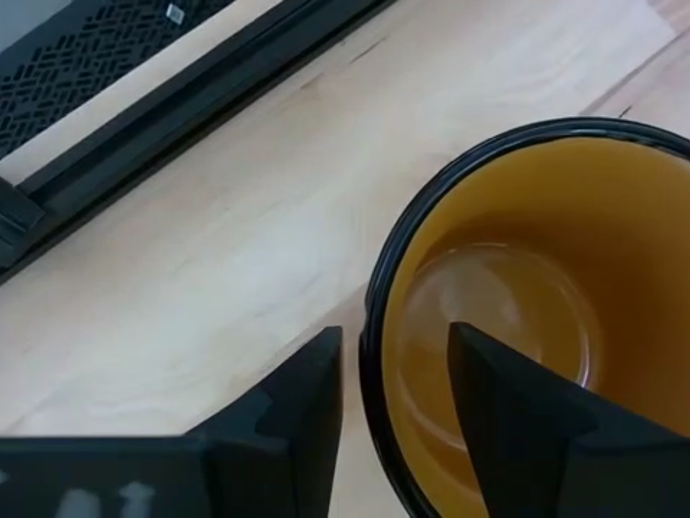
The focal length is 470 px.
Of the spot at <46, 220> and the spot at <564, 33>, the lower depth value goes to the spot at <46, 220>.
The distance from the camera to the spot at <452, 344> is 10cm.
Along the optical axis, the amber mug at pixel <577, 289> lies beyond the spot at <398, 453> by 8cm.
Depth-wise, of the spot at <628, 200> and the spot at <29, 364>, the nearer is the spot at <628, 200>.
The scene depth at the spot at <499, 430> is 8cm.
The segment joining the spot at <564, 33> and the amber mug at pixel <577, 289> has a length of 14cm.
